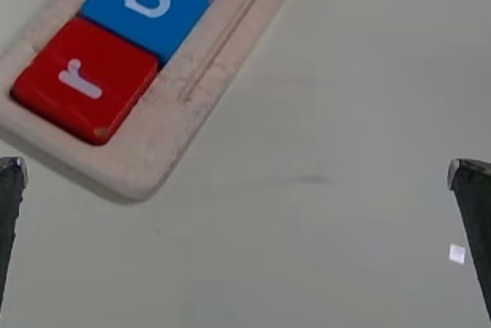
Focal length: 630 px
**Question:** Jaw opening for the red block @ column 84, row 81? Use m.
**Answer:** ~0.031 m

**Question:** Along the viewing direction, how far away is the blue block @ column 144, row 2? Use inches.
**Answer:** ~7.5 in

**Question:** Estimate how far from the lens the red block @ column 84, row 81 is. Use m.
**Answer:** ~0.174 m

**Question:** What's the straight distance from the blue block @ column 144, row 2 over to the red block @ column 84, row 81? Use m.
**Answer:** ~0.034 m

